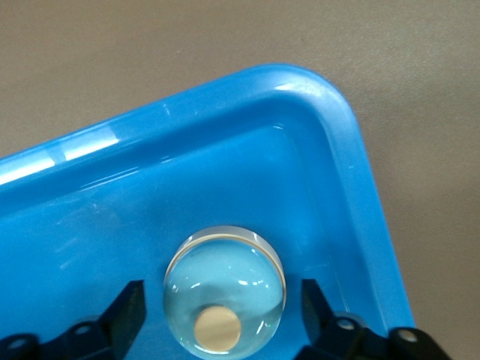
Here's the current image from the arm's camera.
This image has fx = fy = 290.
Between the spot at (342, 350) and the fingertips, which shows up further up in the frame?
the fingertips
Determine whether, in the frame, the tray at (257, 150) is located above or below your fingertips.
above
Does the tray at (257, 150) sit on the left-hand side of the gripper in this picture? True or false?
false
